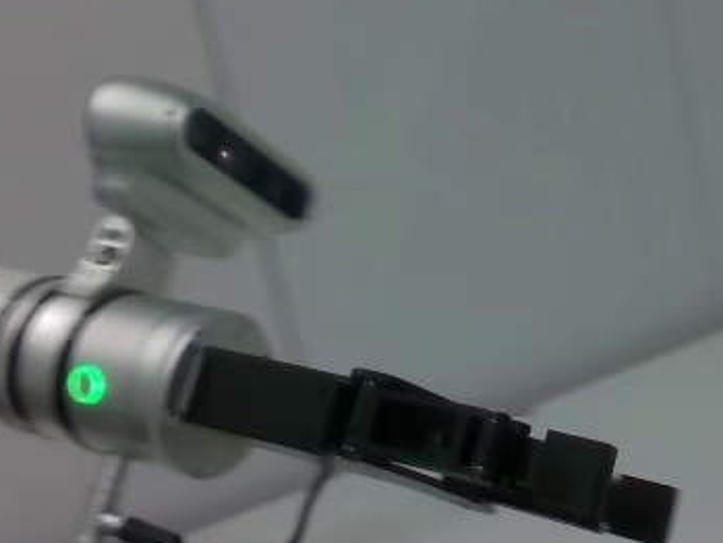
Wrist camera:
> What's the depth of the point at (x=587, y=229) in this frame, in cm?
100.2cm.
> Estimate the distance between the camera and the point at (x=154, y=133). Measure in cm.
48.1cm.
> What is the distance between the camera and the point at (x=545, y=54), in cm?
96.4cm.
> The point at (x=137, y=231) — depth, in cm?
50.9cm.
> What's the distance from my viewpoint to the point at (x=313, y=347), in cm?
93.6cm.
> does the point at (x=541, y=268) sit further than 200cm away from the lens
No.
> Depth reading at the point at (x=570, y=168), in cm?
98.8cm.
